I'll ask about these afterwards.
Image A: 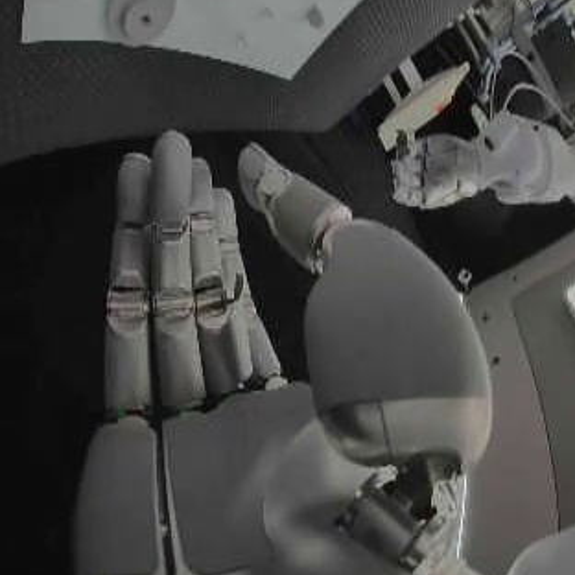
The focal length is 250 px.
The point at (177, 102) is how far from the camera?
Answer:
I'd say 10.7 inches.
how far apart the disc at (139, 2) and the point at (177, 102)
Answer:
Just about 6.2 inches.
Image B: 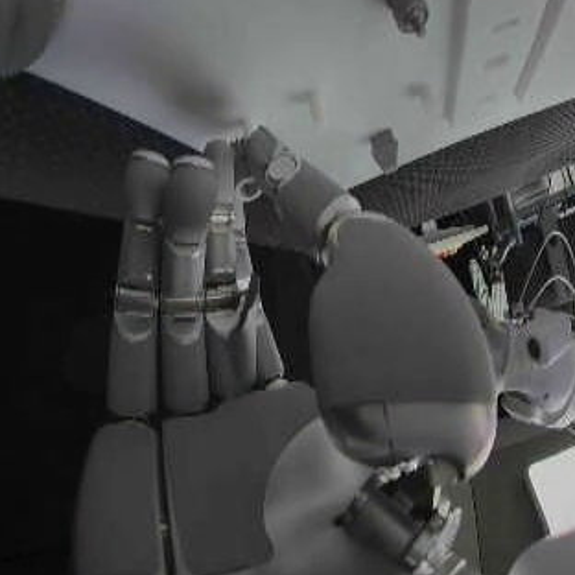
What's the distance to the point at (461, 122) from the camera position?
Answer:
6.2 inches or so.
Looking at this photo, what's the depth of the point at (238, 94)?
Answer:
It's roughly 4.2 inches from the lens.
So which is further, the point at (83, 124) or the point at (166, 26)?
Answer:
The point at (83, 124) lies farther out.
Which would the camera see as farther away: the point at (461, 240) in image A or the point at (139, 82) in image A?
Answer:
The point at (461, 240) in image A, it's more distant.
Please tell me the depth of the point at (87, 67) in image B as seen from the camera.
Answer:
It's about 2.5 inches away.
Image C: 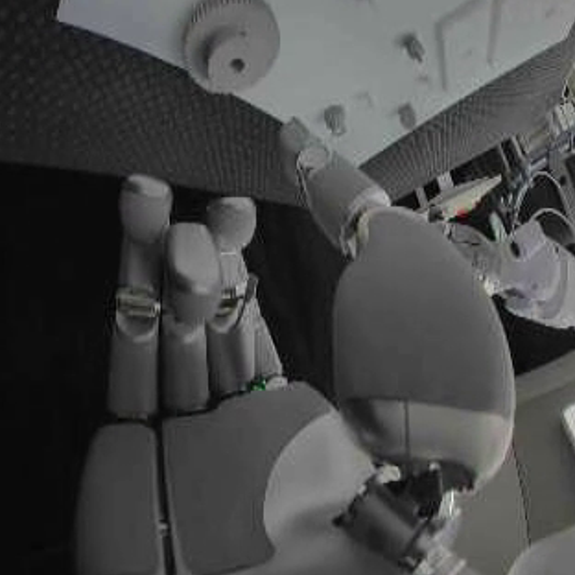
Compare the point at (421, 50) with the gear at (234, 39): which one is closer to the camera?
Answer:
The gear at (234, 39), I think.
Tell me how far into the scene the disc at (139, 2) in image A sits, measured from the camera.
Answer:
Estimated at 4.7 inches.
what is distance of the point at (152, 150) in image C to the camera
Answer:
It's about 7.3 inches away.
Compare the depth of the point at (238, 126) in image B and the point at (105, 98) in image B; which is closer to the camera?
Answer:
the point at (105, 98) in image B
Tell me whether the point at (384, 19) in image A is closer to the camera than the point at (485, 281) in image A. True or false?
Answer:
True.
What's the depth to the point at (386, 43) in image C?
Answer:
5.9 inches from the camera.
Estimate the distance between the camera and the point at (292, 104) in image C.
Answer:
About 7.7 inches.
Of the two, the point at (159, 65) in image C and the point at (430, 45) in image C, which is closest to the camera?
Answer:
The point at (159, 65) in image C is the nearer one.
